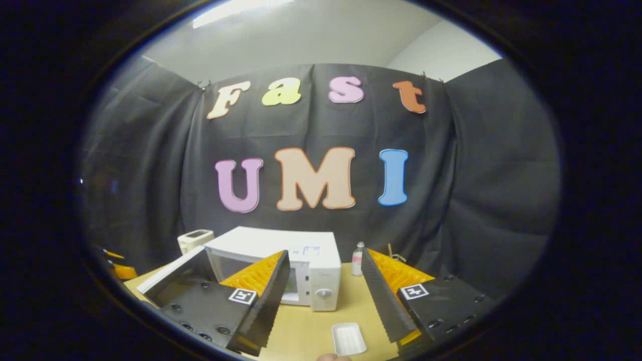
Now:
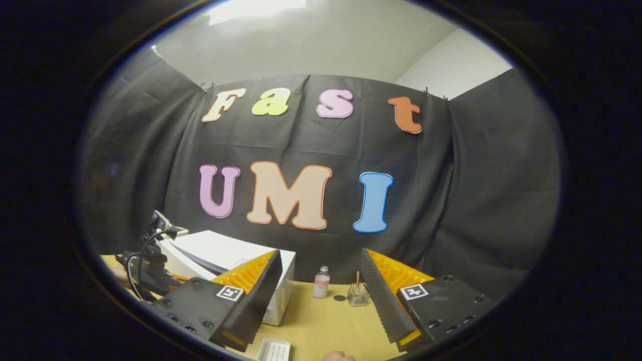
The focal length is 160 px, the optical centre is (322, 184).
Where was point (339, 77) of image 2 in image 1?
[343, 65]
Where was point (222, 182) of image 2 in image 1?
[244, 175]
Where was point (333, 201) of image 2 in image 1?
[358, 179]
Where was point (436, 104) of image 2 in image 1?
[434, 86]
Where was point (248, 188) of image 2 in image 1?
[272, 178]
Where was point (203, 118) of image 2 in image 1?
[209, 115]
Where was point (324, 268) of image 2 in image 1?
[360, 244]
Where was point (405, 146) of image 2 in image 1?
[413, 124]
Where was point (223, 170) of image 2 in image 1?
[244, 163]
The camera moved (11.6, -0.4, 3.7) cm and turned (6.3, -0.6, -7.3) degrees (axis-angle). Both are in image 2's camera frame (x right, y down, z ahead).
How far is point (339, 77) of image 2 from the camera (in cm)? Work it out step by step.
In image 1: (343, 65)
Lens distortion: too large to triangulate
Depth by eye ≈ 63.9 cm
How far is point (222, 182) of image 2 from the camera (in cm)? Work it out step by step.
In image 1: (244, 175)
Lens distortion: too large to triangulate
Depth by eye ≈ 64.1 cm
